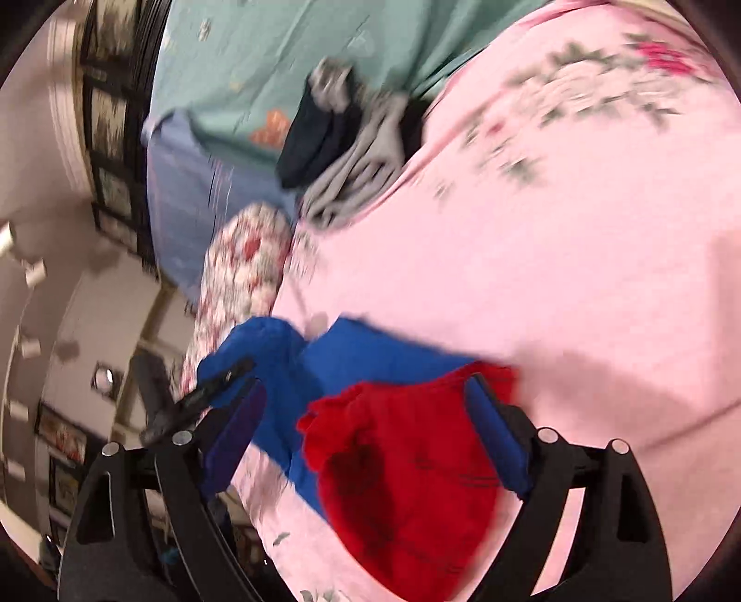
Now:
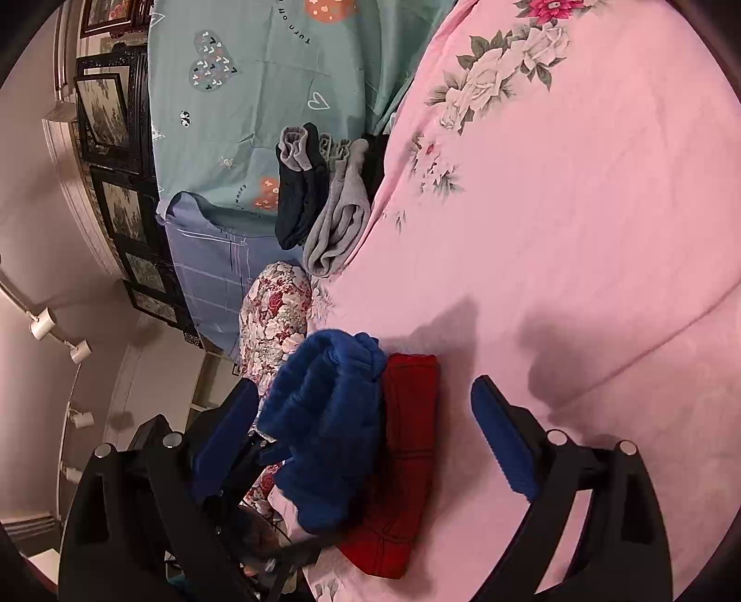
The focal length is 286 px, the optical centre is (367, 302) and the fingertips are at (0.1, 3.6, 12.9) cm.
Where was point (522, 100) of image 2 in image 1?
[628, 126]
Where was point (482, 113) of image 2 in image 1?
[576, 119]
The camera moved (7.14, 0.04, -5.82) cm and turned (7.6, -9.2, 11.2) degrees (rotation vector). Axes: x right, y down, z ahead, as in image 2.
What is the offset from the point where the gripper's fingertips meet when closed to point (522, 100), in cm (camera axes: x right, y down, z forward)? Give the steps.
In image 1: (628, 126)
Lens distortion: too large to triangulate
Depth by eye ~ 16.6 cm
Right of the camera ~ 12.9 cm
Down from the camera ~ -16.8 cm
Offset = (right, down, depth) - fingertips = (12.9, -16.8, 16.6) - (0.1, 3.6, 12.9) = (12.8, -20.4, 3.7) cm
Between the fingers? no
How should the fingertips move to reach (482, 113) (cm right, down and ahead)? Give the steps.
In image 1: (576, 119)
Lens distortion: too large to triangulate
Depth by eye ~ 22.0 cm
Right of the camera ~ 11.4 cm
Down from the camera ~ -18.7 cm
Offset = (right, down, depth) - fingertips = (11.4, -18.7, 22.0) - (0.1, 3.6, 12.9) = (11.3, -22.3, 9.1) cm
Between the fingers? no
